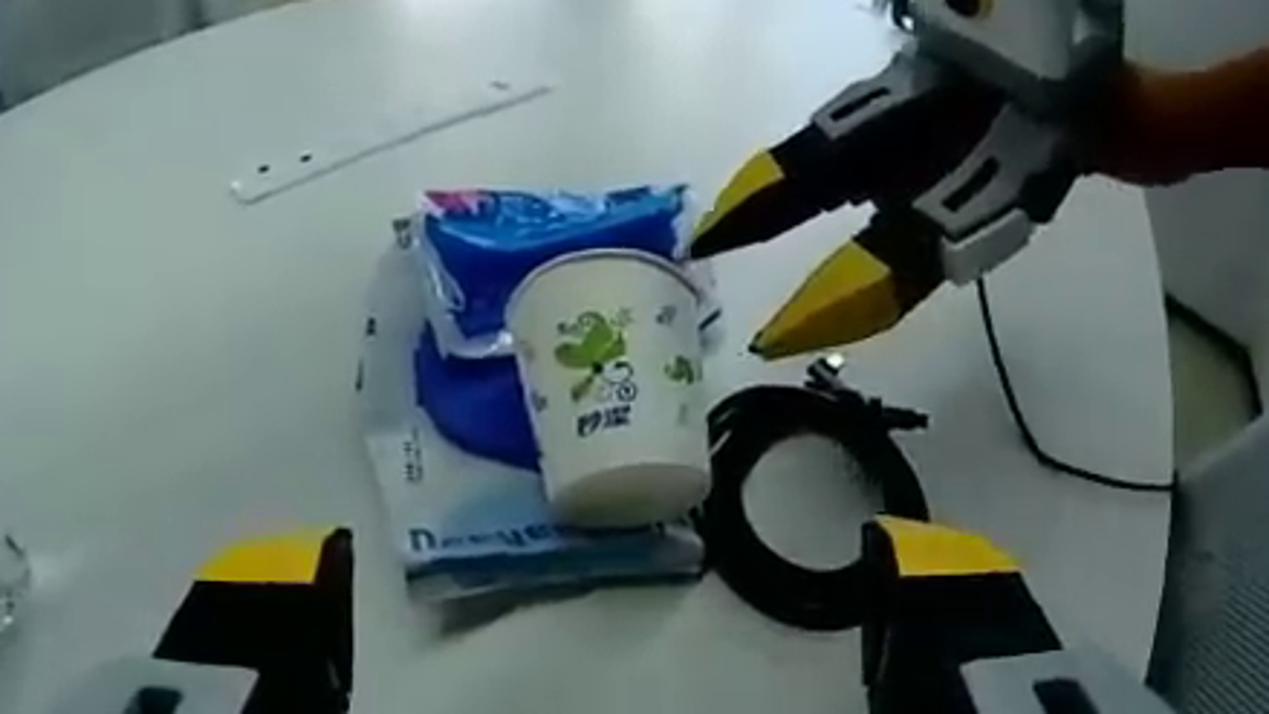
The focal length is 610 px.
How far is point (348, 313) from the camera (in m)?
0.296
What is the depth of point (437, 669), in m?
0.166
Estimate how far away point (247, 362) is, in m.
0.263
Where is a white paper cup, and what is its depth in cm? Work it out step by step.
Location: (602, 322)
Opposite edges: (593, 253), (629, 525)
Apparent span = √((629 − 593)² + (525 − 253)²) = 274 px
Real span ≈ 9.4 cm
Depth = focal length × real span / apparent span = 610 × 9.4 / 274 = 20.9 cm
